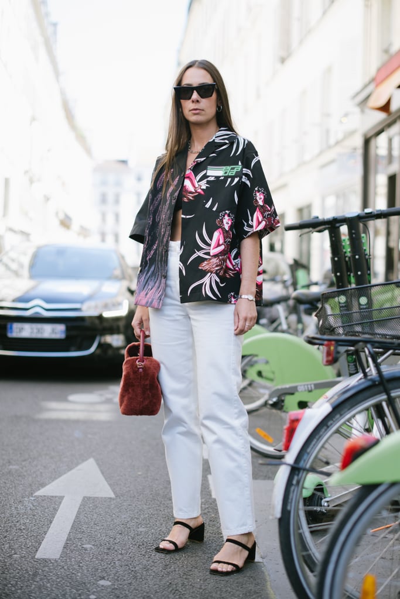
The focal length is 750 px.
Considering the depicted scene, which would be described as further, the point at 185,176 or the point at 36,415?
the point at 36,415

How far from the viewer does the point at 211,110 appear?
300cm

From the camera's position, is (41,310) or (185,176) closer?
(185,176)

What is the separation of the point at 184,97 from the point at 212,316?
883 millimetres

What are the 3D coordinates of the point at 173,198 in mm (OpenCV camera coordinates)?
(-103, -396, 2939)

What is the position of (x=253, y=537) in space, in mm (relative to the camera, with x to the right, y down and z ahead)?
(206, 911, 2877)

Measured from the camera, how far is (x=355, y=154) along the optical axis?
14.5 m

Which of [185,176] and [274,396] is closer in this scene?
[185,176]

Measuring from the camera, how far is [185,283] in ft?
9.36

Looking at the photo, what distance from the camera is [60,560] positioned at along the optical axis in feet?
9.33

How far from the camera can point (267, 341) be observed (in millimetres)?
4840

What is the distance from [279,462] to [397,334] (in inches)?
24.3

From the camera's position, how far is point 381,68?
7.88 metres

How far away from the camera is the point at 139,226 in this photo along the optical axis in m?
3.15

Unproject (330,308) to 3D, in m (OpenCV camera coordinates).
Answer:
(0.43, 0.03, 2.47)

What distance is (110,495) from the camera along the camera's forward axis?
3752mm

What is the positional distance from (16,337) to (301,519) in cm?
545

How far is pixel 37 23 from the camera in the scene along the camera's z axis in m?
28.2

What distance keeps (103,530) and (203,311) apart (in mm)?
1096

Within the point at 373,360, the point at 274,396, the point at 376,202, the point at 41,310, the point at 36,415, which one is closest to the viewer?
the point at 373,360

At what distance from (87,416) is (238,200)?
129 inches

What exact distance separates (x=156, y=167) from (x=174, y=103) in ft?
0.88

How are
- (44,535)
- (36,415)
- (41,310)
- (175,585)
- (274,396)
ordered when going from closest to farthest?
(175,585) → (44,535) → (274,396) → (36,415) → (41,310)
